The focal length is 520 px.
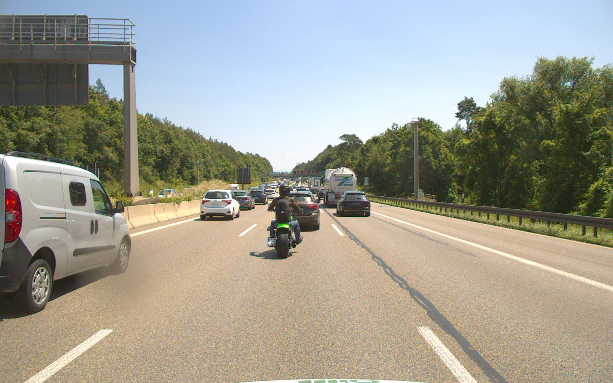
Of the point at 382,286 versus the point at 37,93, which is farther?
the point at 37,93

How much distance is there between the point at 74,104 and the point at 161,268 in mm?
17107

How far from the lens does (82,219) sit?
7496 mm

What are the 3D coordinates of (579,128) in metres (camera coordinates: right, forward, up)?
(19.05, 36.68, 4.08)

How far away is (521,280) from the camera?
9.00 meters

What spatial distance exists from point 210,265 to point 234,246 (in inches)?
142

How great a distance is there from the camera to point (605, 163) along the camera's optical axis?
35.0 metres

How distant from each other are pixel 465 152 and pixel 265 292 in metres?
49.4

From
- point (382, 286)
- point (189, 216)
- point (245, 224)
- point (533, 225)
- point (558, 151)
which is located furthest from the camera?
point (558, 151)

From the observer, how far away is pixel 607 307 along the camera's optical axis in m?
6.91

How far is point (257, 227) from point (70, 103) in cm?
1087

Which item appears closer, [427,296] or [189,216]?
[427,296]

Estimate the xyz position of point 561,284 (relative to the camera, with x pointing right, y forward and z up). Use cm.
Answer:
(415, 856, -152)

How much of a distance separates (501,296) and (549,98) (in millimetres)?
39808

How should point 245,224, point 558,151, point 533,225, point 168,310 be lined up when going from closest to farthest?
1. point 168,310
2. point 533,225
3. point 245,224
4. point 558,151

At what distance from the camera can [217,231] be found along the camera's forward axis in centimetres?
1919

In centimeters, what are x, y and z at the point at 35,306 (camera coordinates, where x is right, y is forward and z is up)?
(-346, 647, -141)

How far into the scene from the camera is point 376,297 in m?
7.49

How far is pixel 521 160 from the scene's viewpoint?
46.3 m

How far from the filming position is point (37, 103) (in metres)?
24.0

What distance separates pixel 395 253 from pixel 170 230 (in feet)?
33.1

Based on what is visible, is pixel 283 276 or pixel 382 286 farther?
pixel 283 276

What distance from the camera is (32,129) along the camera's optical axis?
2534 inches
